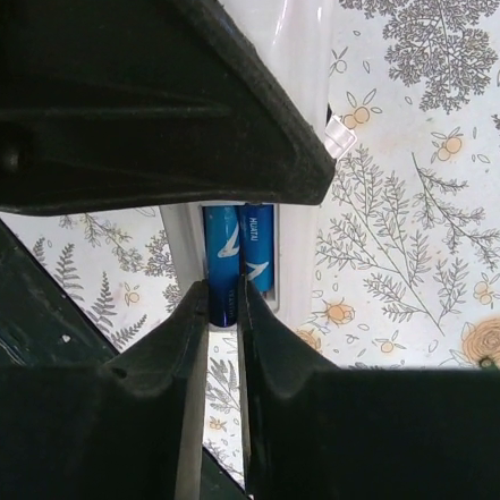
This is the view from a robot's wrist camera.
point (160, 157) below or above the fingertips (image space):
above
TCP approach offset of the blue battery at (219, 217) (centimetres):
0.5
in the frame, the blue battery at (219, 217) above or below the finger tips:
above
